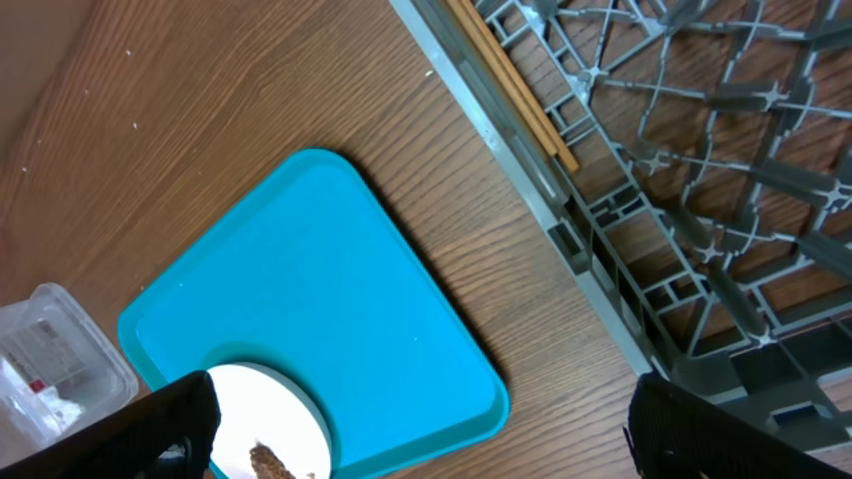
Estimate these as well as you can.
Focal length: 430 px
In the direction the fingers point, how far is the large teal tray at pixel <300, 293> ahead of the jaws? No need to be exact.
The large teal tray at pixel <300, 293> is 29 centimetres ahead.
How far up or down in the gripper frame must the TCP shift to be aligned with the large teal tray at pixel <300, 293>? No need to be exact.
The up/down move of the end effector in its own frame that lines it up with the large teal tray at pixel <300, 293> is 16 centimetres down.
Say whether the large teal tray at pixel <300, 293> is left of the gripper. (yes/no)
Yes.
